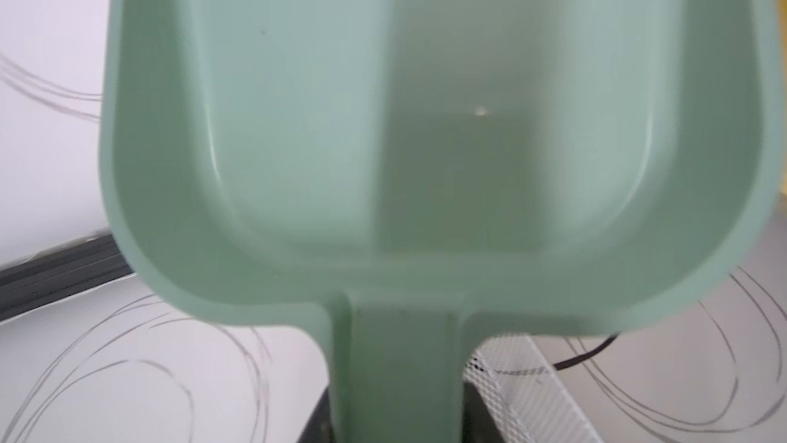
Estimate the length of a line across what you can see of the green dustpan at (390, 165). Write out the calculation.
Actual size ≈ 13.7 cm
Edge pixels: (102, 165), (781, 165)
Apparent size = 781 - 102 = 679 px
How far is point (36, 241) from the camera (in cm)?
37.1
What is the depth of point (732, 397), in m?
0.31
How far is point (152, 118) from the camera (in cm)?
10.4
